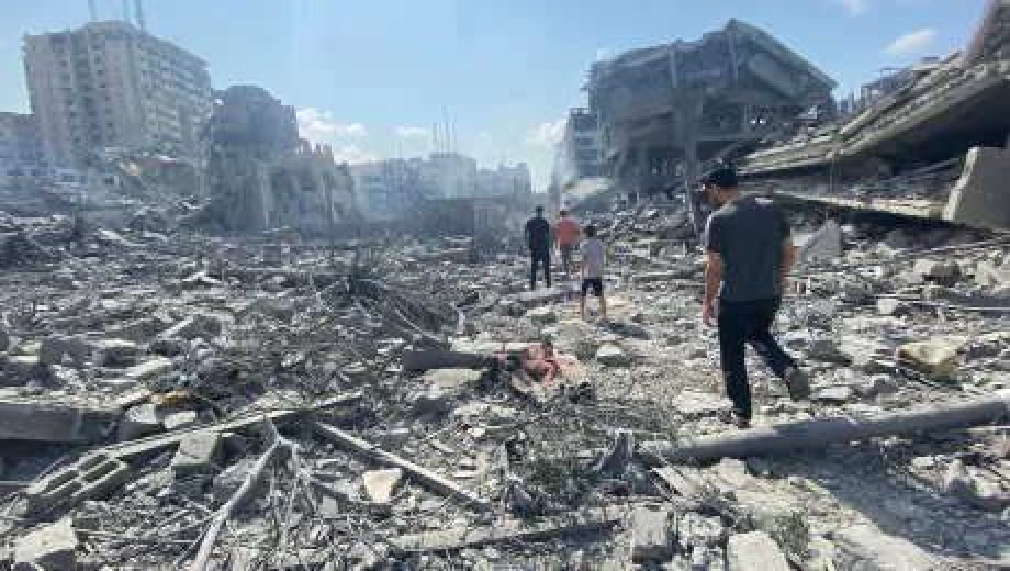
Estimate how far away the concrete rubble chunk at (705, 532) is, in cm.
236.9
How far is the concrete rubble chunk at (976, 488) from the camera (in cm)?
246.8
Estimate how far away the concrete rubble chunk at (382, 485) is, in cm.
299.6
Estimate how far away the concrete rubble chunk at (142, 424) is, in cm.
378.1
